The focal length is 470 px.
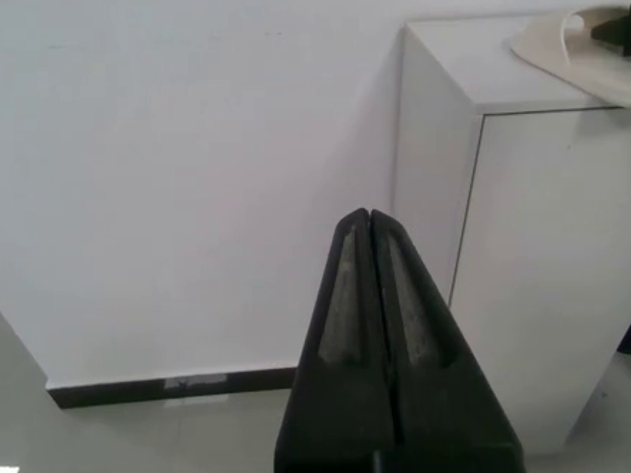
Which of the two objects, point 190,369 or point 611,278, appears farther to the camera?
point 190,369

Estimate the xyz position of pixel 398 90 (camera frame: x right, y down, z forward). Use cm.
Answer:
(7.7, -13.6, 43.6)

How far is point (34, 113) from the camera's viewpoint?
43.4 centimetres

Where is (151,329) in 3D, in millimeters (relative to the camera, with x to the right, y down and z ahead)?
(-216, 124, 620)

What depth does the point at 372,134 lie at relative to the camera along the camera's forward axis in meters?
0.462

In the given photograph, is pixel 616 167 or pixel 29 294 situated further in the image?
pixel 29 294

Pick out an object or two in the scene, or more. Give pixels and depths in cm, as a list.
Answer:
- cabinet [547, 254]: 33.4 cm

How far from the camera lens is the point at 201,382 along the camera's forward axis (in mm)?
689

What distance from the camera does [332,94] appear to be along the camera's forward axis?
0.436m

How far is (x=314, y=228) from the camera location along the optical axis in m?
0.530

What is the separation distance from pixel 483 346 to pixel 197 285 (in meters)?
0.342

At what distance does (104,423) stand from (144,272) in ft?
0.922

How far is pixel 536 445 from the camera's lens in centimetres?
51.5

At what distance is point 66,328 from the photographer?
61.0cm

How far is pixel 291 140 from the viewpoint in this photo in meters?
0.462

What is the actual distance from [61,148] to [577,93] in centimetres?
44.0

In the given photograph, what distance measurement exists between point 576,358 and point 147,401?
23.07 inches
